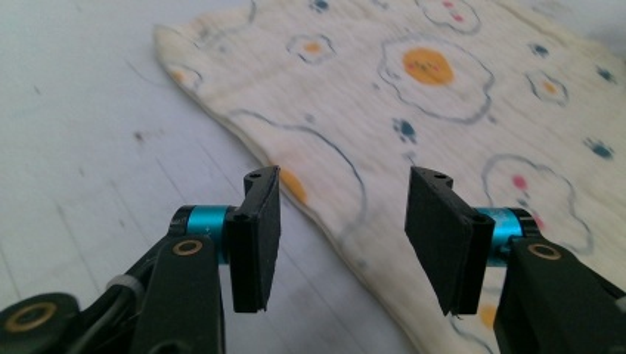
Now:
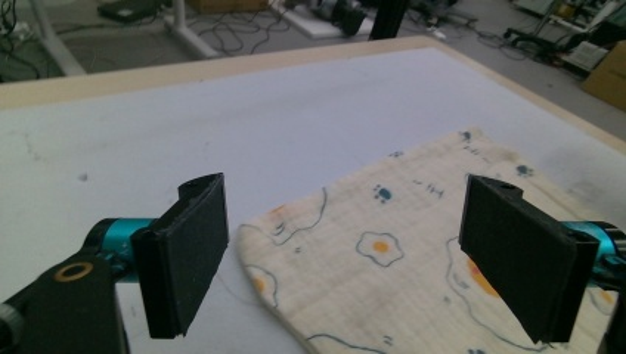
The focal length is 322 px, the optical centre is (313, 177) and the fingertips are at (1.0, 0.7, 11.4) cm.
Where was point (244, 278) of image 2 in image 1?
[160, 71]
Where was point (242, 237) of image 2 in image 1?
[159, 38]
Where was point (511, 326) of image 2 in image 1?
[440, 105]
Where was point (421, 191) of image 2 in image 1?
[362, 1]
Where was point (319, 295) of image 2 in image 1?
[242, 83]
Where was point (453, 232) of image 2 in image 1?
[392, 35]
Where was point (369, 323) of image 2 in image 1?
[292, 107]
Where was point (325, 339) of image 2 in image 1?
[245, 117]
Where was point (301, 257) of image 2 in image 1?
[226, 53]
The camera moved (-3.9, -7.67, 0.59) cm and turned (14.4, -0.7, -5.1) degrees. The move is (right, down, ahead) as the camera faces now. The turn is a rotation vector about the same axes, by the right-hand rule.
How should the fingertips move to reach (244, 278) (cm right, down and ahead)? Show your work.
Same point in image 1: (160, 71)
Lens distortion: small
Corrected for the turn = (160, 71) rotated by (-14.4, 0.7, 5.1) degrees = (179, 144)
Disparity in y = 144 - 278 = -134 px
Pixels from centre = 144 - 177 = -33 px
Depth = (focal length · move down - pixels from centre · move ahead) / disparity = (322 · (-7.67) - (-33) · 0.59) / (-134) = (-2469.74 - (-19.47)) / (-134) = -2450.27 / (-134) = 18.3 cm
Right of the camera = (x - centre x) · depth / focal length = (244 - 313) · 18.3 / 322 = -3.9 cm
Down from the camera = (y - centre y) · depth / focal length = (278 - 177) · 18.3 / 322 = 5.7 cm
From the fingertips = (right, down, depth) - fingertips = (-3.9, 5.7, 18.3) - (1.0, 0.7, 11.4) = (-4.9, 5.0, 6.9) cm
Is that point where the fingertips would close? no
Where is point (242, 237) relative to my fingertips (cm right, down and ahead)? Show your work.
Same point in image 1: (159, 38)
Lens distortion: small
Corrected for the turn = (159, 38) rotated by (-14.4, 0.7, 5.1) degrees = (184, 115)
Disparity in y = 115 - 237 = -122 px
Pixels from centre = 115 - 177 = -62 px
Depth = (focal length · move down - pixels from centre · move ahead) / disparity = (322 · (-7.67) - (-62) · 0.59) / (-122) = (-2469.74 - (-36.58)) / (-122) = -2433.16 / (-122) = 19.9 cm
Right of the camera = (x - centre x) · depth / focal length = (242 - 313) · 19.9 / 322 = -4.4 cm
Down from the camera = (y - centre y) · depth / focal length = (237 - 177) · 19.9 / 322 = 3.7 cm
From the fingertips = (right, down, depth) - fingertips = (-4.4, 3.7, 19.9) - (1.0, 0.7, 11.4) = (-5.4, 3.0, 8.5) cm
Is that point where the fingertips would close? no
